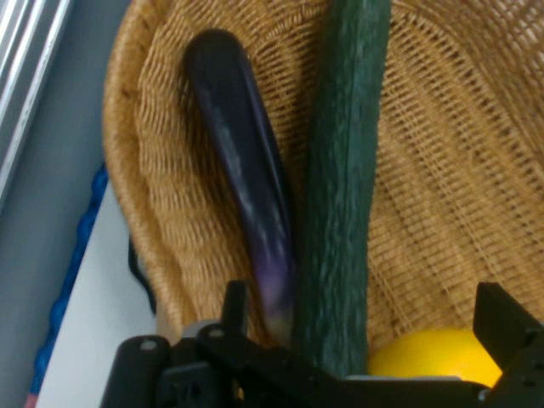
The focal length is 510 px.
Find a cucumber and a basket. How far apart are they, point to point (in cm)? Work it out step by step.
Cucumber: pixel (329, 331), depth ≈ 23.9 cm
Basket: pixel (457, 216), depth ≈ 30.3 cm
Offset in the image plane ≈ 9.7 cm
Depth offset = 30.3 - 23.9 = 6.4 cm
Total distance = sqrt(offset in the image plane^2 + depth offset^2) = sqrt(9.7^2 + 6.4^2) = 11.6 cm
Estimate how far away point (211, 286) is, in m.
0.29
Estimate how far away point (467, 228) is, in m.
0.30
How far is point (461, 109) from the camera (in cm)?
31.4
